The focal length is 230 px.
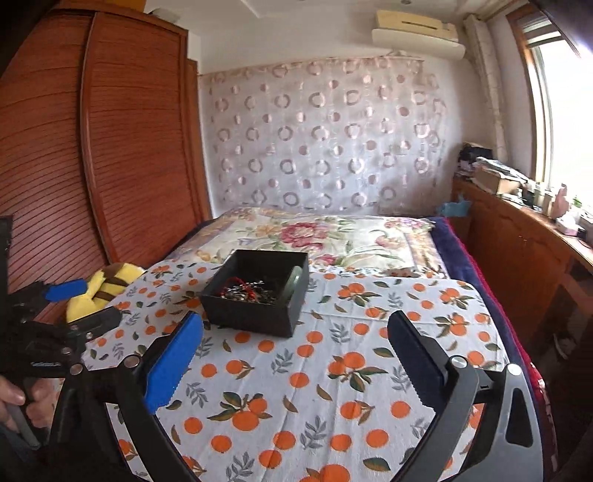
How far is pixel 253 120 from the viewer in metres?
1.910

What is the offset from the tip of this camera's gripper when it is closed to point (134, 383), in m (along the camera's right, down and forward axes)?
(-0.053, 0.007, -0.079)

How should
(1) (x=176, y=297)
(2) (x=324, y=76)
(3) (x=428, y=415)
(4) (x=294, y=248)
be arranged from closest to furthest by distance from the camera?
(3) (x=428, y=415), (1) (x=176, y=297), (4) (x=294, y=248), (2) (x=324, y=76)

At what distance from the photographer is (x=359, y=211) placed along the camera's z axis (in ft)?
6.971

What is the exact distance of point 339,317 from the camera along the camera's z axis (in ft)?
1.001

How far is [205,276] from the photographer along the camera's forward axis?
1.382 feet

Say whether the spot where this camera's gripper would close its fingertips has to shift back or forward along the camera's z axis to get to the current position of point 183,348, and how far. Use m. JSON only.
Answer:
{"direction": "back", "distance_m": 0.044}

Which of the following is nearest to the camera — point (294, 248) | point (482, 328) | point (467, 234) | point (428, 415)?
point (428, 415)

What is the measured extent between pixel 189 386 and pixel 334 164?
2054 millimetres

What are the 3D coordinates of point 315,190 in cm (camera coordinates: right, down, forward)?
(19.2, -57.0, 211.7)

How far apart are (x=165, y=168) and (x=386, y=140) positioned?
1760 millimetres

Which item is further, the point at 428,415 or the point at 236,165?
the point at 236,165

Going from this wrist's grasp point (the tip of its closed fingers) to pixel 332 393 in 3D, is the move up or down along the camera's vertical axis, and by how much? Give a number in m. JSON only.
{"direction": "down", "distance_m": 0.114}

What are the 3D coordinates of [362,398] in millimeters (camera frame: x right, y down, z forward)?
(70, 153, 192)

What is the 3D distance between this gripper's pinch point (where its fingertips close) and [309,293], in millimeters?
234

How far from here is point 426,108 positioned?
1498 mm

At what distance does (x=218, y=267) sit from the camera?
1.472 ft

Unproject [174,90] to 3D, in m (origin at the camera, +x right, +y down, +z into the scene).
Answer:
(-0.708, -0.932, 0.947)

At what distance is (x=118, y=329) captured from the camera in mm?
286

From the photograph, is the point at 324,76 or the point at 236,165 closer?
the point at 324,76

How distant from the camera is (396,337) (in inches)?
3.77

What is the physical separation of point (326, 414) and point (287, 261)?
0.238m

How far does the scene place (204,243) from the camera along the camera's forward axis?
3.478 ft

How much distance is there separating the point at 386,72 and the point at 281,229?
1701mm

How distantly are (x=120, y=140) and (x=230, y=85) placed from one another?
156.4cm

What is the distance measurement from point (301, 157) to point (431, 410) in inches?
82.94

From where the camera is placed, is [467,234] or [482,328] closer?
[482,328]
